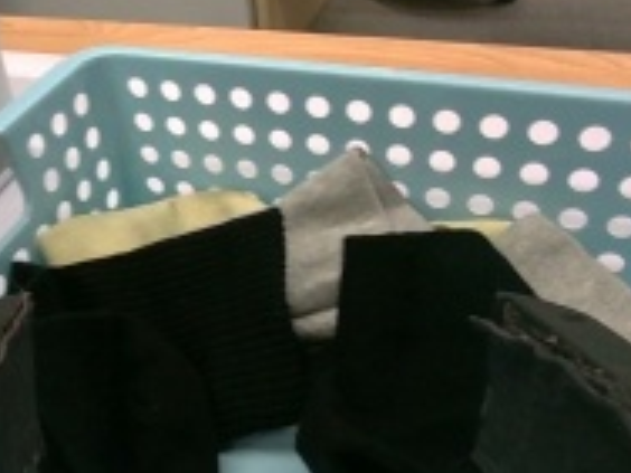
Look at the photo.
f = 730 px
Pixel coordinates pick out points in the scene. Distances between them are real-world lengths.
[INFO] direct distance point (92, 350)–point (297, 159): 0.117 metres.
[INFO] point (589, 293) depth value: 0.228 metres.
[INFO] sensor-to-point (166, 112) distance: 0.291 metres.
